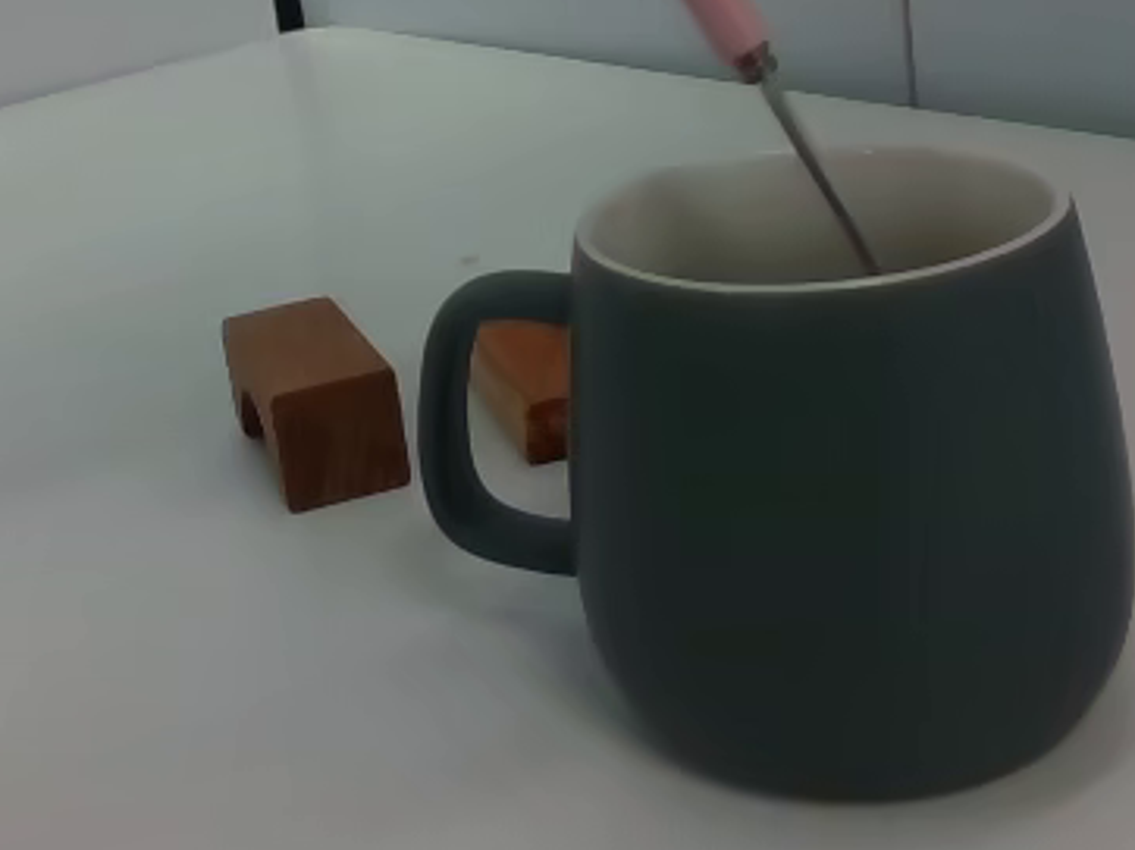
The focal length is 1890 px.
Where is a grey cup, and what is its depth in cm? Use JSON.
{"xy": [854, 515], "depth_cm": 28.6}
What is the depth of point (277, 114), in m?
0.839
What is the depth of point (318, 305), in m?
0.479
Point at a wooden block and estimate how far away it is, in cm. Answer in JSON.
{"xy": [318, 403], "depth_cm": 42.9}
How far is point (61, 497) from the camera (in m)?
0.463
